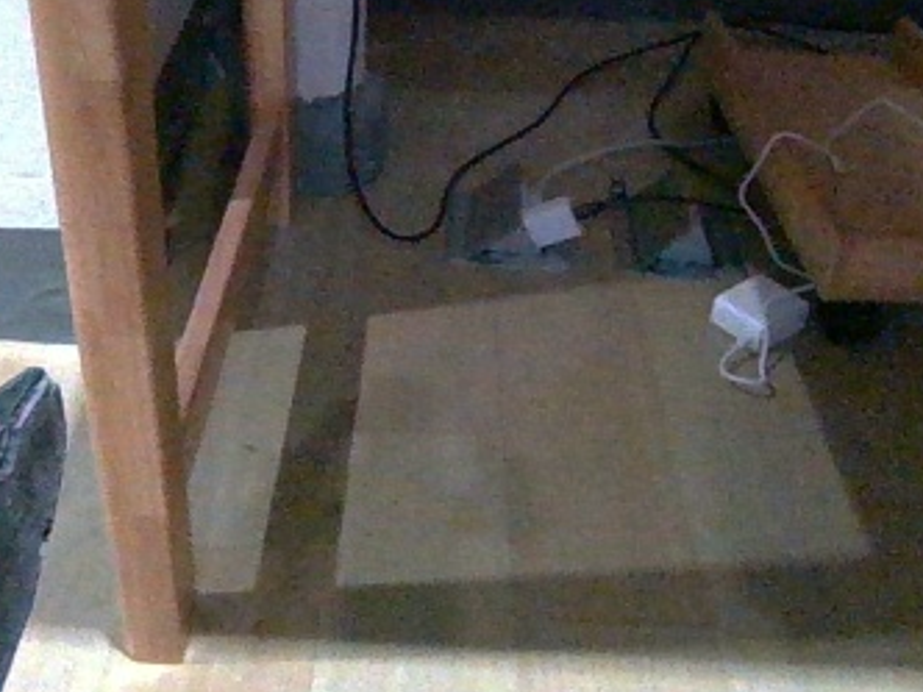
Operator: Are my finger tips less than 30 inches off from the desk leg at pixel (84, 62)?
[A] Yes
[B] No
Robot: A
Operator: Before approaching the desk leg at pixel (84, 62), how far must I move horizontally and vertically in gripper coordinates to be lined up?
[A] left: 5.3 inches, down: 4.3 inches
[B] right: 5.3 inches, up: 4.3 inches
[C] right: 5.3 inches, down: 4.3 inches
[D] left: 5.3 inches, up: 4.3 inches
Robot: A
